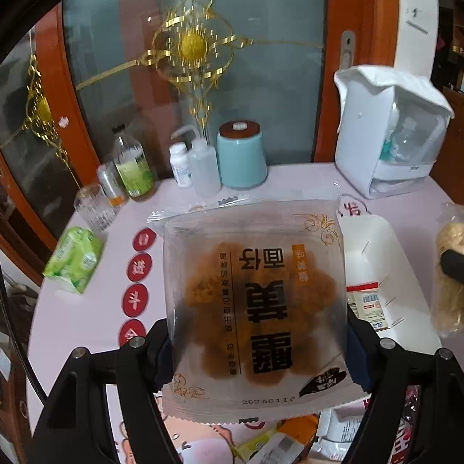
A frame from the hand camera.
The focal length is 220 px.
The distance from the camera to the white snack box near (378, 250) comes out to 316 millimeters.
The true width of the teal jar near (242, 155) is 96 millimeters.
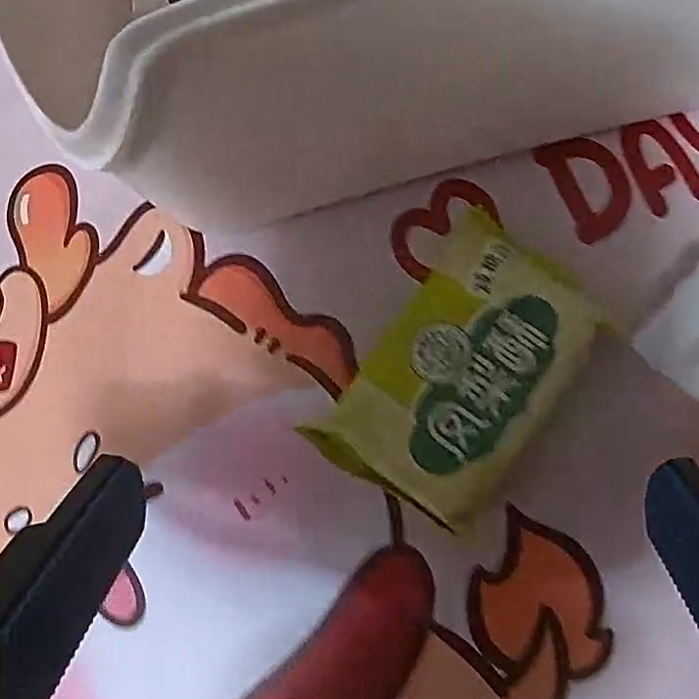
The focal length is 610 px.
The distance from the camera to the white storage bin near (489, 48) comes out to 103 millimeters.
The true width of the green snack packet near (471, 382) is 39 millimeters.
